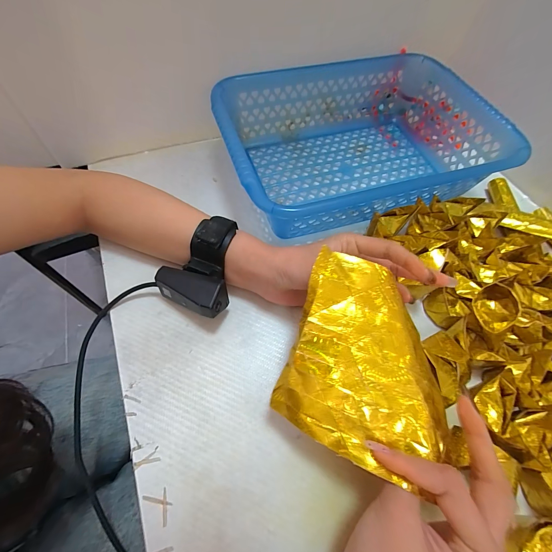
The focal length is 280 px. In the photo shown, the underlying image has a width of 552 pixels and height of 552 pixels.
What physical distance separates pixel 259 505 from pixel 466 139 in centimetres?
47.6

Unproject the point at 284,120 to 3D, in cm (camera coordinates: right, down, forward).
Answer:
(1.3, -22.9, 40.9)

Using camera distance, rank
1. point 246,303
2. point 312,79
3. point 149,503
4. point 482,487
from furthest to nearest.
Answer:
point 312,79 > point 246,303 > point 149,503 > point 482,487

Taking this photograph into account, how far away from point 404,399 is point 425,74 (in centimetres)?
46.2

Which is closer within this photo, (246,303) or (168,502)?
(168,502)

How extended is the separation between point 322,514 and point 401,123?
0.52 m

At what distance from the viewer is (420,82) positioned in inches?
16.48

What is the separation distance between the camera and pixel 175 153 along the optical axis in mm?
397

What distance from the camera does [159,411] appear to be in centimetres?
24.3

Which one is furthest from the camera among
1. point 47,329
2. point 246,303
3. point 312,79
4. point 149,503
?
point 47,329

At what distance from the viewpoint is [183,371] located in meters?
0.26

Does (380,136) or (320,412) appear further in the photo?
(380,136)

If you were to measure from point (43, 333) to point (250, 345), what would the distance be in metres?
1.11

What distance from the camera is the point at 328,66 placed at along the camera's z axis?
0.38 m

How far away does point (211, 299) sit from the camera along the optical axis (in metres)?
0.25

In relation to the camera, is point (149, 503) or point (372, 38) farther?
point (372, 38)

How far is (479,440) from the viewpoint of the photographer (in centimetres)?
17.7

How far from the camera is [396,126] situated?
17.71 inches

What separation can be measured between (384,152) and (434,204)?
0.404 feet

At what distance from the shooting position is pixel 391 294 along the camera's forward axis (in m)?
0.21

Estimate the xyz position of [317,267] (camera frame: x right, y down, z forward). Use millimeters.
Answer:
(32, -7, 216)

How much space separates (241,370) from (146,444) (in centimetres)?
9.5

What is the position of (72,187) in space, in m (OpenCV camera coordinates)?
(-0.195, -0.085, 0.266)
